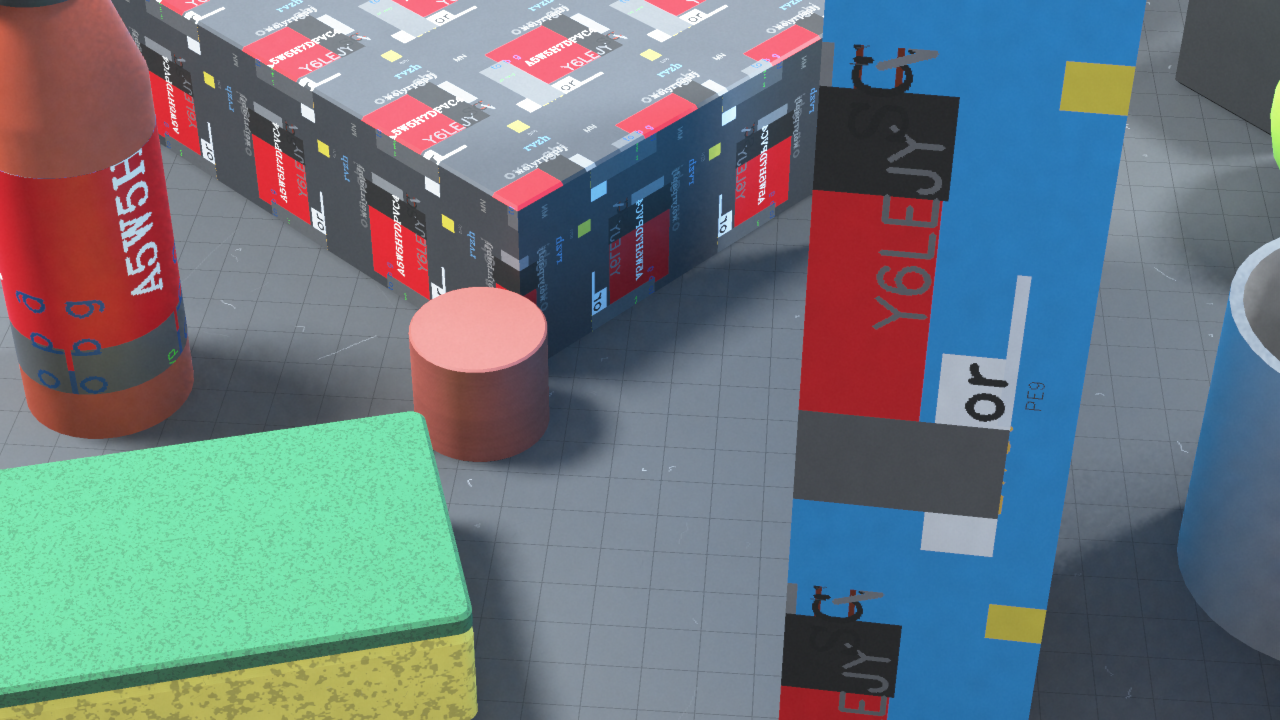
Q1. Give the depth of the cylinder near (480, 373) relative to the camera. Answer in centimetres. Return JSON.
A1. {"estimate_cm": 57.1}

Q2. Give the depth of the surface at (1220, 34) relative to the camera. Answer in centimetres. Return JSON.
A2. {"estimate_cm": 71.0}

Q3. Can you tell me whether the surface at (68, 66) or the surface at (1257, 144) is closer to the camera? Return JSON.
A3. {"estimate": "surface at (68, 66)"}

Q4. Work out how far the surface at (252, 442) is from the camera's viewpoint. Answer in centimetres. Return JSON.
A4. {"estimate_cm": 54.3}

Q5. what is the distance from camera to the surface at (1119, 174) minus the distance to the surface at (552, 478)
Answer in centimetres. Return JSON.
A5. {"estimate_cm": 10.9}

Q6. From the camera, how far is the surface at (1073, 483), in centimetres? Return JSON.
A6. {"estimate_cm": 58.5}

